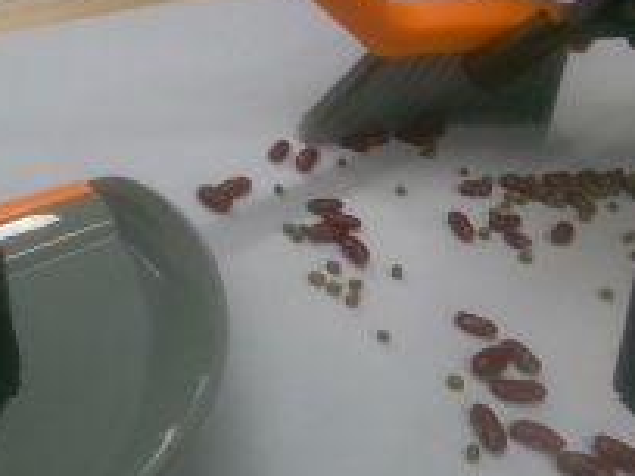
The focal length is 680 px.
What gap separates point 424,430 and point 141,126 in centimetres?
19.2

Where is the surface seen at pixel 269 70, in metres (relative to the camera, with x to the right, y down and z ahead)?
(-0.028, -0.094, 0.378)

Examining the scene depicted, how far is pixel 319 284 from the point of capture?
0.248 metres

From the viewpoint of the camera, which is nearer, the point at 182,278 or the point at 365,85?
the point at 182,278

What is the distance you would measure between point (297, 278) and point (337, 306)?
0.74 inches

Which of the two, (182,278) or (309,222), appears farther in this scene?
(309,222)

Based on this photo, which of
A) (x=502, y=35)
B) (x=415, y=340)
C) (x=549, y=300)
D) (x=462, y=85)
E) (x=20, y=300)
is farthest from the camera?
(x=462, y=85)

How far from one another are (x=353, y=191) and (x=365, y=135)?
0.048 meters

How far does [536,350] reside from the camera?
241mm

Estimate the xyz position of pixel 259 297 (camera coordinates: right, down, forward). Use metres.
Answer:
(-0.021, 0.021, 0.237)

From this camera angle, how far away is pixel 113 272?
23.2 centimetres

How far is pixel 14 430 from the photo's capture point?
178 mm

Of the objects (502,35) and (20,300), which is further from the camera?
(502,35)

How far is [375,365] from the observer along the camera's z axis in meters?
0.222

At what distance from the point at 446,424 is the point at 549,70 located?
22.0 centimetres

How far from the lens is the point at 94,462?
17.7cm

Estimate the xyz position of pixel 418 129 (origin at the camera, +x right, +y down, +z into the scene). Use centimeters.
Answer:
(5.0, -5.5, 34.7)

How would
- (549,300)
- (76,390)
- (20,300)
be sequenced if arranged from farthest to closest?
1. (549,300)
2. (20,300)
3. (76,390)

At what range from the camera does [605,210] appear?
319 millimetres

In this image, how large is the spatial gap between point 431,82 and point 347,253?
0.117 m

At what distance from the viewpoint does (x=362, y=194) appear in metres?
0.298

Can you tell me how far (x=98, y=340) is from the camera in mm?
208

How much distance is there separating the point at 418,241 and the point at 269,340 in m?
0.086
